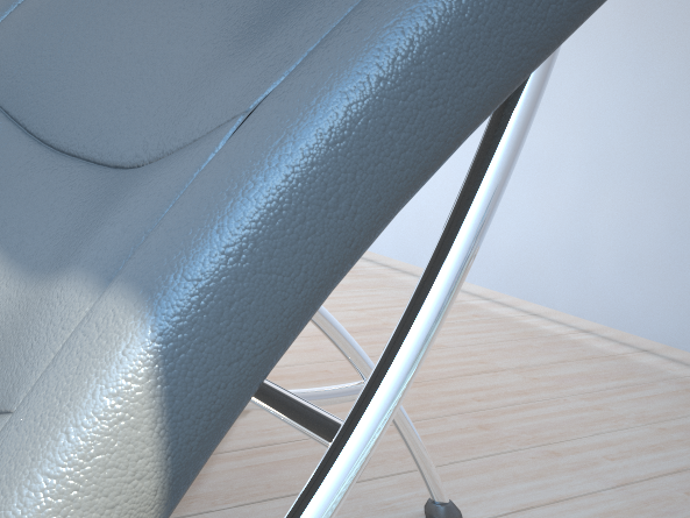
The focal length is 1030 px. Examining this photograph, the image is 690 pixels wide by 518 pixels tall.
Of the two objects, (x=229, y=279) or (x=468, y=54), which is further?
(x=468, y=54)

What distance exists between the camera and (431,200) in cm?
430

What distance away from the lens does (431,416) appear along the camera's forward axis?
260 centimetres

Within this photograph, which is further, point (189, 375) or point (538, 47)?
point (538, 47)

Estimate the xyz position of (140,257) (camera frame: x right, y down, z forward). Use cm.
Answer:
(-10, 0, 51)

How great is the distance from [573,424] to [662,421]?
27 cm

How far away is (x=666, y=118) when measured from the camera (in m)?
3.39

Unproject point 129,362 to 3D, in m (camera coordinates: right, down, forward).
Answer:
(-0.10, 0.05, 0.47)

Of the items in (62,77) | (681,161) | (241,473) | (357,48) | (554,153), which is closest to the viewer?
(357,48)

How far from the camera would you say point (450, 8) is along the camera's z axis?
52 cm

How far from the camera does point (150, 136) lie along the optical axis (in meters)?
0.70

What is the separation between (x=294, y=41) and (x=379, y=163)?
0.12 meters

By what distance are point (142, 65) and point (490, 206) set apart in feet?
1.08

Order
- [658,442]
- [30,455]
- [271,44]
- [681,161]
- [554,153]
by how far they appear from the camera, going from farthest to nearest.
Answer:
[554,153] → [681,161] → [658,442] → [271,44] → [30,455]

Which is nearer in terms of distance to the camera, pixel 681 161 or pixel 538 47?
pixel 538 47

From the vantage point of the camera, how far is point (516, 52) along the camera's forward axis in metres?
0.54

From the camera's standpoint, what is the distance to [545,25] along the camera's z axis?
548mm

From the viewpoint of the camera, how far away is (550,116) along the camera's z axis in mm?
3772

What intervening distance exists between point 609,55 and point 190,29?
9.87ft

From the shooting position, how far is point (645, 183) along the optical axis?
11.3 ft

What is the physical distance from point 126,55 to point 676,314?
2.86m

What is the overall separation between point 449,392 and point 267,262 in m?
2.37

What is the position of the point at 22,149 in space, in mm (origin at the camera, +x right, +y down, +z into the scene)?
(-264, -90, 840)
